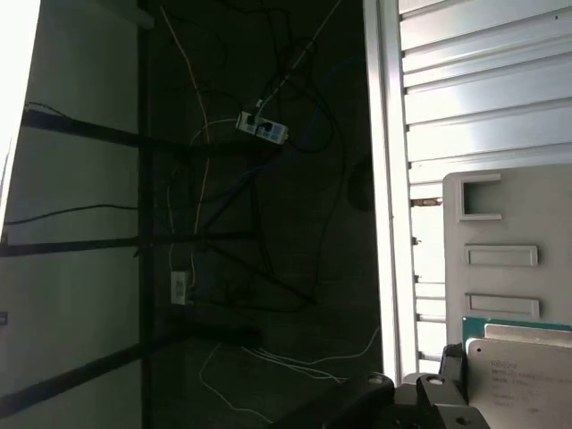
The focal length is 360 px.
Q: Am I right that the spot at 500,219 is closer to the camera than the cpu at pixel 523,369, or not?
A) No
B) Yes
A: A
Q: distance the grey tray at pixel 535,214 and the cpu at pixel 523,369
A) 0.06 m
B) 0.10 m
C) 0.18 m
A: C
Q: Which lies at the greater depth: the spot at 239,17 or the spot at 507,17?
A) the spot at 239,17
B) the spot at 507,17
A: A
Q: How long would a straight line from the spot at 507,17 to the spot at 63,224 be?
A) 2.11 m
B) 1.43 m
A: B
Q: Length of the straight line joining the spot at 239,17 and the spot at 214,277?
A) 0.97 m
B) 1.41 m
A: A
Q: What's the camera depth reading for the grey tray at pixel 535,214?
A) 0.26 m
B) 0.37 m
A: A
